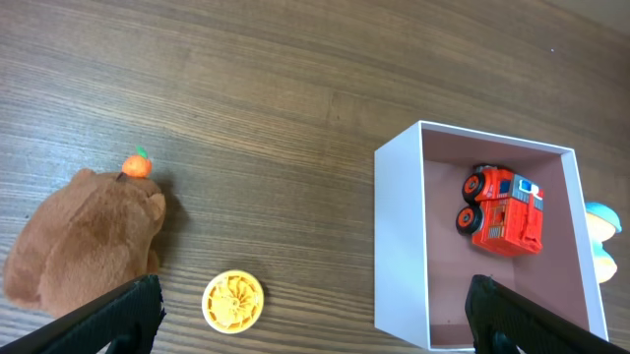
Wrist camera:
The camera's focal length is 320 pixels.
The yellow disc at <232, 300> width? Around 5.1 centimetres
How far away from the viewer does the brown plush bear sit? Around 20.0 centimetres
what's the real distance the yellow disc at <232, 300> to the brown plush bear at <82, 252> Around 11.9 centimetres
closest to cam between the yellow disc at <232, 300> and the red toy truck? The yellow disc
